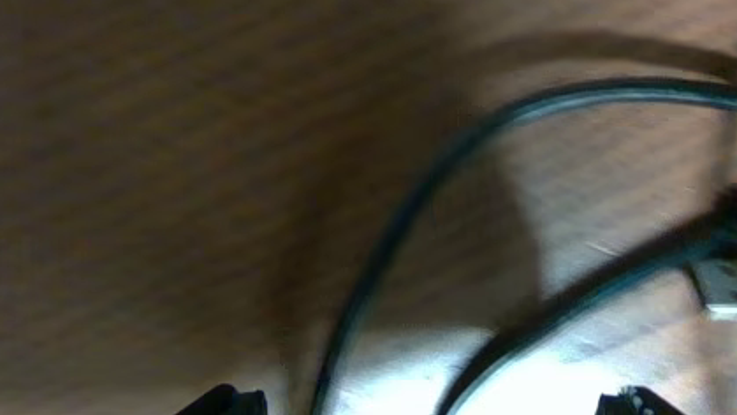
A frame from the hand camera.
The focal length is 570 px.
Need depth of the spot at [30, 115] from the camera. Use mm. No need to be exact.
98 mm

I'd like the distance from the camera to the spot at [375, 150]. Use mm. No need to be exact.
102 mm

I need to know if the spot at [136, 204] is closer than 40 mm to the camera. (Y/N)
N

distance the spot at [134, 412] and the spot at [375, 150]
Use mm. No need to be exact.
66 mm

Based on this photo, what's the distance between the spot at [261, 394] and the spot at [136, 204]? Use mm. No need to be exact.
41 mm

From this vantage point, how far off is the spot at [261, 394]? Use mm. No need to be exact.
110 mm

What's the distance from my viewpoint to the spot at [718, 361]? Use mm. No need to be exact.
116 mm

